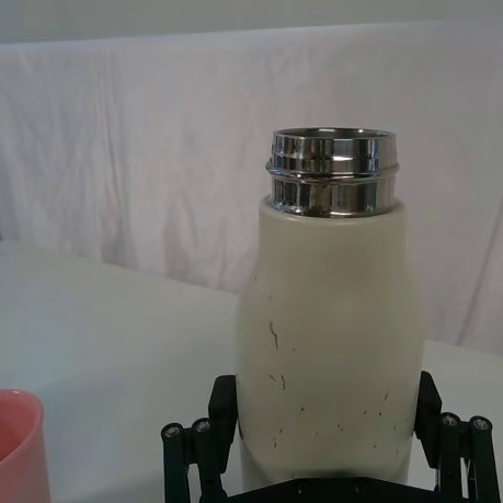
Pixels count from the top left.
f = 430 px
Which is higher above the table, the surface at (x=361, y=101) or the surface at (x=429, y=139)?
surface at (x=361, y=101)
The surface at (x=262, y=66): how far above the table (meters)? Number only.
0.263
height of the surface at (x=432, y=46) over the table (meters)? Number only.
0.277
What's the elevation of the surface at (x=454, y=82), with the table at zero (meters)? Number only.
0.244
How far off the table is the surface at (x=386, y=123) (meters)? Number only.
0.203
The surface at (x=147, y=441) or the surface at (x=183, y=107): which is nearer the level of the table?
surface at (x=147, y=441)
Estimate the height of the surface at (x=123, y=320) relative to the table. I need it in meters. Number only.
0.000
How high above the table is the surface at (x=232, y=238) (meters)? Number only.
0.045
